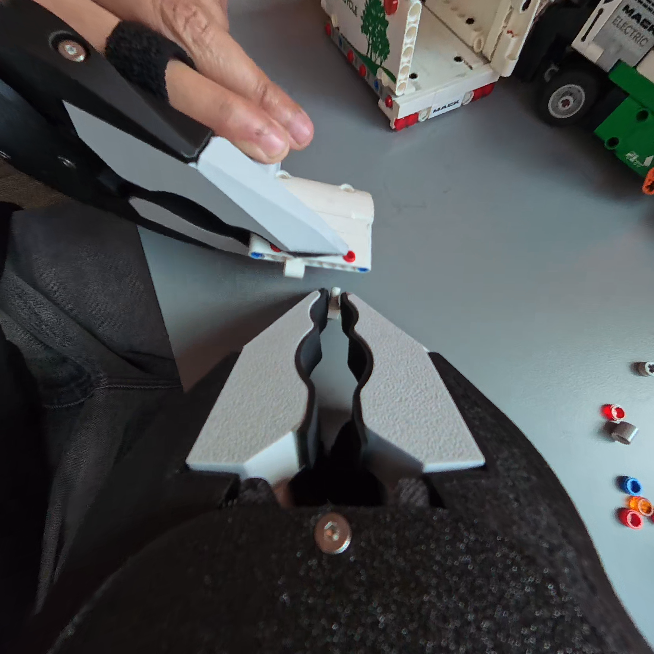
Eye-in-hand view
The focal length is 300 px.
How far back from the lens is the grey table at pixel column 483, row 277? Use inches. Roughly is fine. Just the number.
6
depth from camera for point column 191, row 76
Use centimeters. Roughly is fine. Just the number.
10
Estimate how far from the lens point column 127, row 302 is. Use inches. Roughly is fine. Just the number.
12
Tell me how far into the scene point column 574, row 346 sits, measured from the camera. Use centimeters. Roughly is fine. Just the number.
15
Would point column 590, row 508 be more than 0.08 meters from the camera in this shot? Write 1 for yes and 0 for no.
1
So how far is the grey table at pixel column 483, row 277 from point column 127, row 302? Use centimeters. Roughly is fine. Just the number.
31
